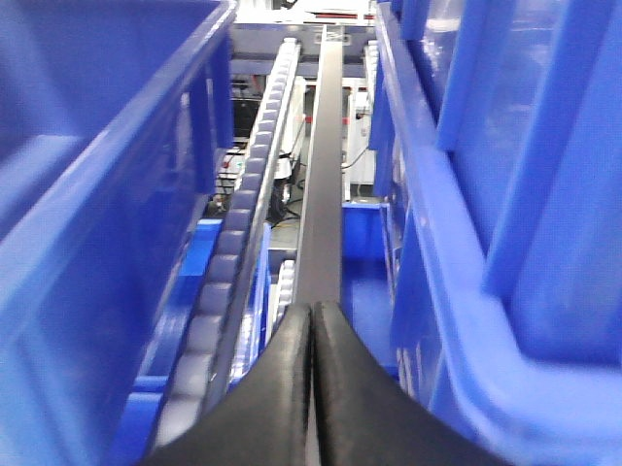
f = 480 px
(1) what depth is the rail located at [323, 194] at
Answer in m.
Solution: 0.504 m
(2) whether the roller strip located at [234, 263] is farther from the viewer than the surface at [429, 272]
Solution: Yes
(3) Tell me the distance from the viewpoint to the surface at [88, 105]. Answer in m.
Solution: 0.566 m
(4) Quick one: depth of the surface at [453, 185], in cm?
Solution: 20.8 cm
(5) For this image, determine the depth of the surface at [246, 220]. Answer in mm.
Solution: 479 mm
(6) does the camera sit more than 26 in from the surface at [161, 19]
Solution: No
